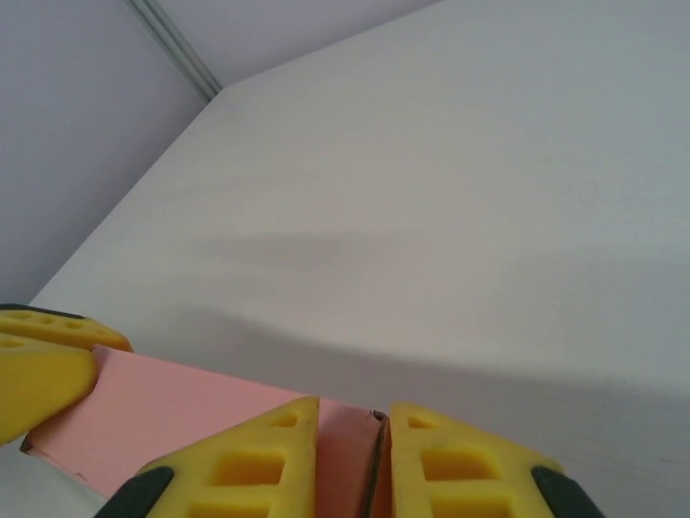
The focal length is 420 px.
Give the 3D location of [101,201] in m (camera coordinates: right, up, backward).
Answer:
(-0.414, 0.096, -0.705)

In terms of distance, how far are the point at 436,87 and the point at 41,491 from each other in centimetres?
44.5

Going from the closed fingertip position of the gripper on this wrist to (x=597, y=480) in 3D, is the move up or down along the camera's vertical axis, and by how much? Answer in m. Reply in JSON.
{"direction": "down", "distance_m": 0.043}

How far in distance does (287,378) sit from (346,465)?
6.76 inches

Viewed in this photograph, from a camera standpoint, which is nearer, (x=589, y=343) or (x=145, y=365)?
(x=145, y=365)

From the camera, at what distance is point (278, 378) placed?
0.26 m

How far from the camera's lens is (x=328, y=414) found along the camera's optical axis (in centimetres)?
9.4

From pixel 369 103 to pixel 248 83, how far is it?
0.38m

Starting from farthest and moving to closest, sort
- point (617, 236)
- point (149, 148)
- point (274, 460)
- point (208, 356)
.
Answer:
point (149, 148) > point (208, 356) > point (617, 236) > point (274, 460)

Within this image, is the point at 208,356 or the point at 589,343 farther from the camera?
the point at 208,356

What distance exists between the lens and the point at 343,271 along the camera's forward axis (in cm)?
28.7

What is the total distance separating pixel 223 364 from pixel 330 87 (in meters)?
0.37

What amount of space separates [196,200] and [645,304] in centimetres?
45.5

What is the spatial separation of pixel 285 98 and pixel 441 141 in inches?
12.50

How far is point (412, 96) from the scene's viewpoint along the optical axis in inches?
15.54

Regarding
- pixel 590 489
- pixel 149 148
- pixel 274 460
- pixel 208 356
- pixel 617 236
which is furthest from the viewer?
pixel 149 148

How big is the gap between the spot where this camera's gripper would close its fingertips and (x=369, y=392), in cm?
12.9

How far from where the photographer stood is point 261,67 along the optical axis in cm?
75.1

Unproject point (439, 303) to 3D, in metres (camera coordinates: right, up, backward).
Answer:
(0.051, -0.025, -0.231)

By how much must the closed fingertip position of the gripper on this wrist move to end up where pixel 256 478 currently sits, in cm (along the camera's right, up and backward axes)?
(-1.7, -0.2, 2.1)

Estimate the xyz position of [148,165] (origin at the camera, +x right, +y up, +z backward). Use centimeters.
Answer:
(-36.0, 16.8, -75.8)

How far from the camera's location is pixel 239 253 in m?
0.37

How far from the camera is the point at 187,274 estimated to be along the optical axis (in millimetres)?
396

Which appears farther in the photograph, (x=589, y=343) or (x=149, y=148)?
(x=149, y=148)

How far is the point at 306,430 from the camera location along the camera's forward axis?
76 millimetres

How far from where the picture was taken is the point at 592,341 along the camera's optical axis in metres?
0.18

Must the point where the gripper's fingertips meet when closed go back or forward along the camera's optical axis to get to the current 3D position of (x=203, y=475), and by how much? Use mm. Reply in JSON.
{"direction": "back", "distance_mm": 31}
